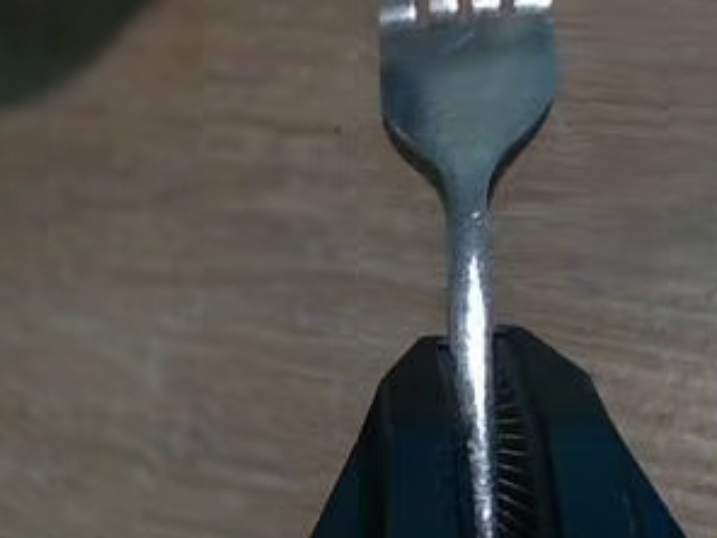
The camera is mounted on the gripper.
The estimated distance from the spot at pixel (71,444) to the fork near (468,81) is 7 cm.
Comparing the spot at pixel (429,398) and the fork near (468,81), the smaller distance from the camera belongs to the spot at pixel (429,398).
The camera sees the spot at pixel (471,292) at a depth of 11 cm.
The spot at pixel (71,444) sits 13 cm from the camera.
Looking through the camera, the spot at pixel (672,25) is about 12 cm away.
